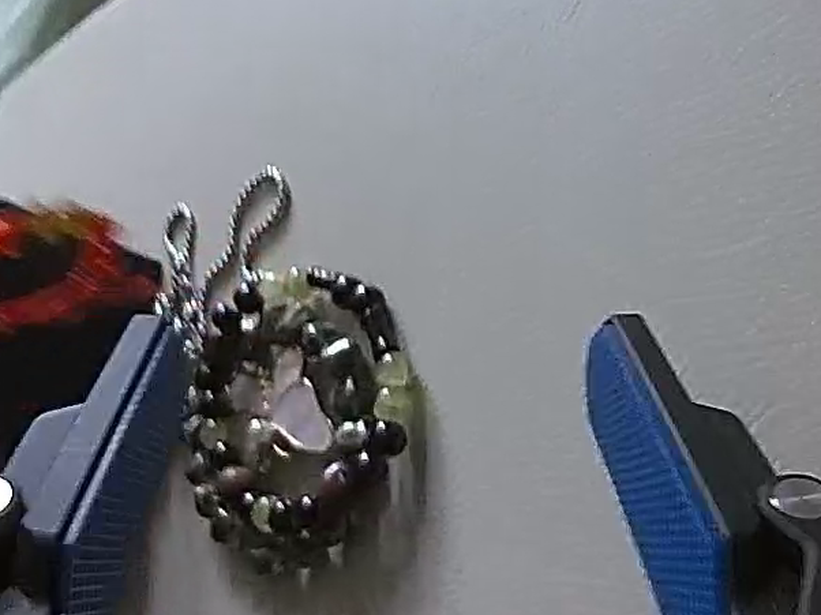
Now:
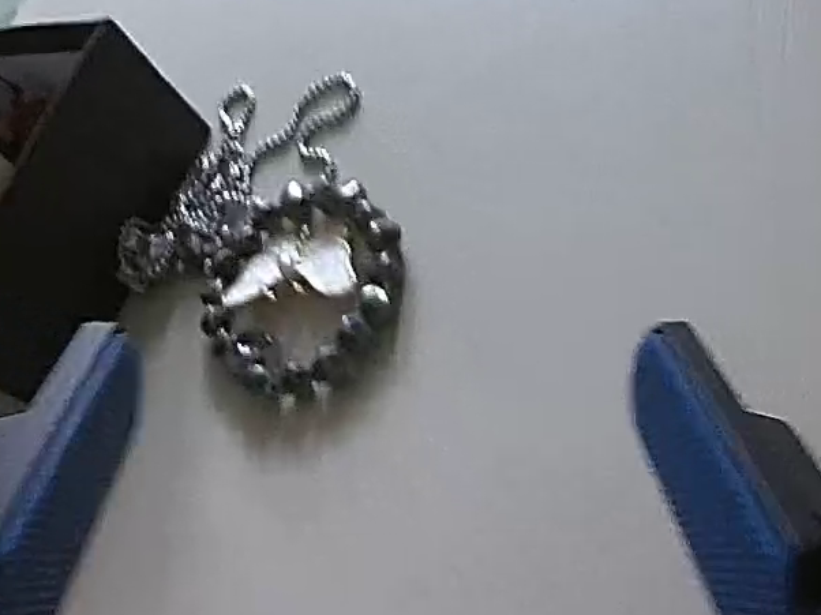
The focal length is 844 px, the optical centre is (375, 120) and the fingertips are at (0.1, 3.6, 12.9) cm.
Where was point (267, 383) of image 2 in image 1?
[277, 562]
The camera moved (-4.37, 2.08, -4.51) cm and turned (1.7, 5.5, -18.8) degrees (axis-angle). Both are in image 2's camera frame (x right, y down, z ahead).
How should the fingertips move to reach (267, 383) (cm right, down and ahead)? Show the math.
Same point in image 1: (277, 562)
Lens distortion: too large to triangulate
Depth ≈ 20.3 cm
Right of the camera ≈ -2.7 cm
Down from the camera ≈ 6.6 cm
Offset = (right, down, depth) − fingertips = (-2.7, 6.6, 20.3) − (0.1, 3.6, 12.9) = (-2.8, 3.0, 7.4) cm
Between the fingers? no
